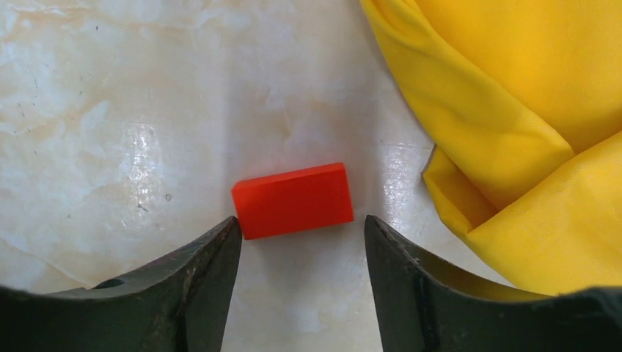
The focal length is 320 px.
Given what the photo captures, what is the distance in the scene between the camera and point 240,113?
0.14 m

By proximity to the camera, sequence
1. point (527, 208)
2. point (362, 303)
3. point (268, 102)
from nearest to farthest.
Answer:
1. point (527, 208)
2. point (268, 102)
3. point (362, 303)

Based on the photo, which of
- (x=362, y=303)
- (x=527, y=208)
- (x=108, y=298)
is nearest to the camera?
(x=108, y=298)

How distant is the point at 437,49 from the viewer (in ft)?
0.32

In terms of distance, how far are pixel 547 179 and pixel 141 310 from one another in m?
0.13

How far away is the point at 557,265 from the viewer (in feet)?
0.39

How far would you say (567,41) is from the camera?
117mm

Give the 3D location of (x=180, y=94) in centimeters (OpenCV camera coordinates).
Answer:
(-5.7, -3.7, 13.8)

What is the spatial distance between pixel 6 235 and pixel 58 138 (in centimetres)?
6.1

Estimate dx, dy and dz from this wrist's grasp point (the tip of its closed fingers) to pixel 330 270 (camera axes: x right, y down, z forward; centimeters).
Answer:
(1.4, 2.5, 0.9)

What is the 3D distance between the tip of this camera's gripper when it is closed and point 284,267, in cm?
2.8

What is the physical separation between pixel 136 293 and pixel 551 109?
0.482ft

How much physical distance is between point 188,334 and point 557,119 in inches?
5.76

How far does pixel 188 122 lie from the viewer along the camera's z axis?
14.1 cm

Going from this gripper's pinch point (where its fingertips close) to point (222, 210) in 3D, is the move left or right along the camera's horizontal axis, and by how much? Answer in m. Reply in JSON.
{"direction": "left", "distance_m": 0.038}

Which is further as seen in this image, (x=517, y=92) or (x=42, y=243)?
(x=42, y=243)

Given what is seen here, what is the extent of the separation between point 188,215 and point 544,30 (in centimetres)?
16.7

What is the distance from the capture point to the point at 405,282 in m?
0.09

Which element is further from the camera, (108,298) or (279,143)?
(279,143)

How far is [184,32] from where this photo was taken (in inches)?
5.19

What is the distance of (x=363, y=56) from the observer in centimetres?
13.3

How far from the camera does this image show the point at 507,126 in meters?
0.11

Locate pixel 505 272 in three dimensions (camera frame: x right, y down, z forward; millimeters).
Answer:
(76, 37, 124)

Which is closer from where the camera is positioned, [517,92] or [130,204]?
[517,92]

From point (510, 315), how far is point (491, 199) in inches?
3.82

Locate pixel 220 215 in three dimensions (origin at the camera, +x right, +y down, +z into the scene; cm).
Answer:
(-4.4, 1.8, 15.2)

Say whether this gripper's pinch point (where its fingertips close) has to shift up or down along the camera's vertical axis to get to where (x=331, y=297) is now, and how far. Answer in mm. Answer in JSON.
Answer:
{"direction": "down", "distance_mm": 41}
